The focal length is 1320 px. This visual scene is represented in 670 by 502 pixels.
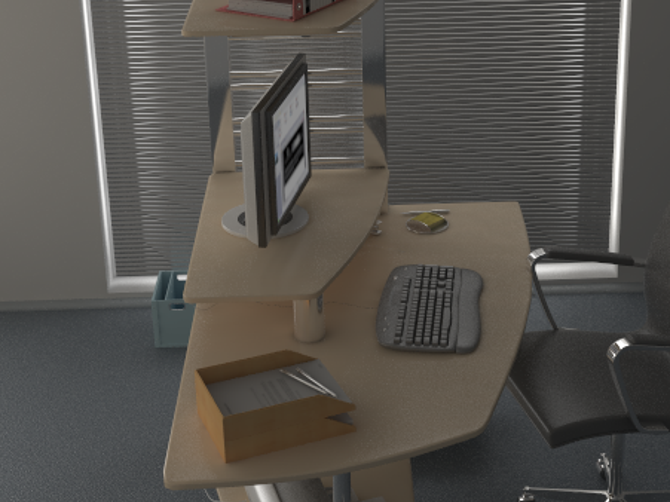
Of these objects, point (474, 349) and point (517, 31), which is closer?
point (474, 349)

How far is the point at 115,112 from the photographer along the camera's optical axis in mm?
4955

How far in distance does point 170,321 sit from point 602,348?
175 cm

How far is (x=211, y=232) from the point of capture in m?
3.66

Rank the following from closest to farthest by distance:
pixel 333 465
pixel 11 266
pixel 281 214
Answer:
1. pixel 333 465
2. pixel 281 214
3. pixel 11 266

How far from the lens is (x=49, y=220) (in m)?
5.07

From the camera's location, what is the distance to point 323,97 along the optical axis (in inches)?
194

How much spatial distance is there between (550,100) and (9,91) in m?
2.02

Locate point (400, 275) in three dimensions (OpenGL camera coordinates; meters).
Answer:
(0.18, -0.07, -3.69)

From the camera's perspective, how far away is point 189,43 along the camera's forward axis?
4844 mm

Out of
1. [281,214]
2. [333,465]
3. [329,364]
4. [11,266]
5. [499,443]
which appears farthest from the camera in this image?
[11,266]

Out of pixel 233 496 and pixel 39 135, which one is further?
pixel 39 135

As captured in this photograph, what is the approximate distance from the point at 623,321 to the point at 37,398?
2.15 meters

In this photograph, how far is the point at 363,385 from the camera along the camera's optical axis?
10.5 feet

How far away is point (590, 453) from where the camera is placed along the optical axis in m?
4.21

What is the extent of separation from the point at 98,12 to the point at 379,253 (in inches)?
63.6

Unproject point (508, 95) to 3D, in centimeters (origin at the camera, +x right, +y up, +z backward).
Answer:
(66, 59, -494)

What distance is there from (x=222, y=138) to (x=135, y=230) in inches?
49.3

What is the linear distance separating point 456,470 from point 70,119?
1942mm

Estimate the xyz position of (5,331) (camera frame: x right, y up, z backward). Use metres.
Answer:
(-1.25, -0.30, -5.05)

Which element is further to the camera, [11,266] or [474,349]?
[11,266]

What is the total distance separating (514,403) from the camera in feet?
14.7

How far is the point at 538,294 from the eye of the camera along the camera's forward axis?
3.77m
